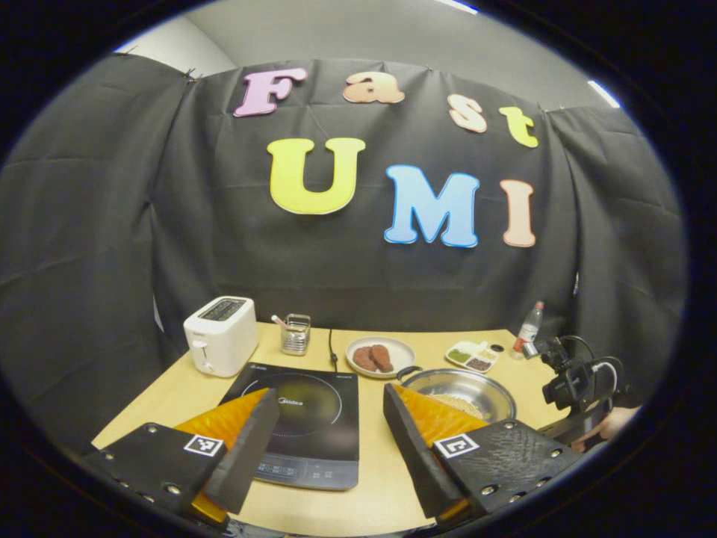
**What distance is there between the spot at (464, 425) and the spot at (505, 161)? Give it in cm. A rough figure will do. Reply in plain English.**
Best guess: 114 centimeters.

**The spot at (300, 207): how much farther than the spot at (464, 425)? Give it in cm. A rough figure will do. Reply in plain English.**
73 centimeters farther.

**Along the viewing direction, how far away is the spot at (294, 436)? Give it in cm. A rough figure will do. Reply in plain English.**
Depth: 32 centimeters.

